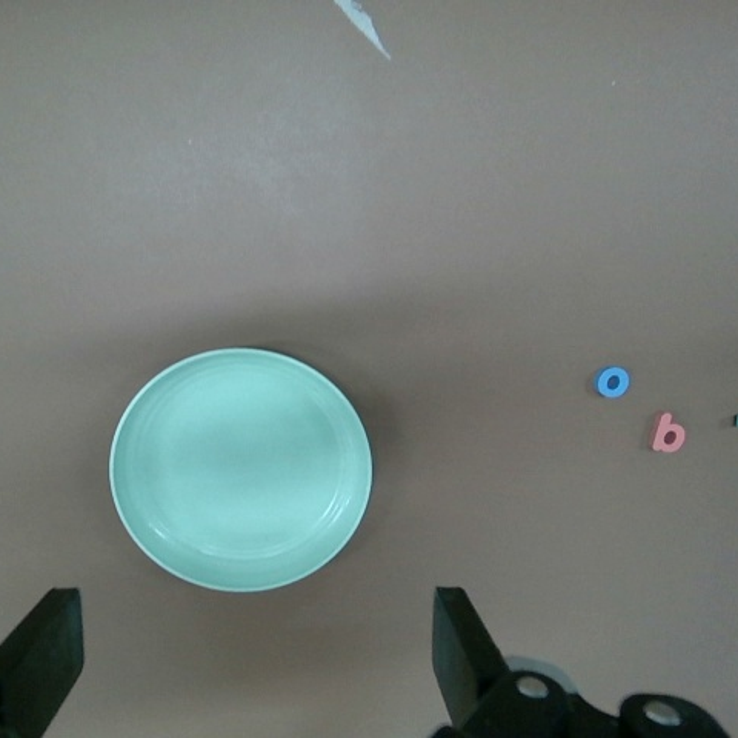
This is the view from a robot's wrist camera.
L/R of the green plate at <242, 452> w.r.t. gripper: Left
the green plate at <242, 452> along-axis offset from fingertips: 12 inches
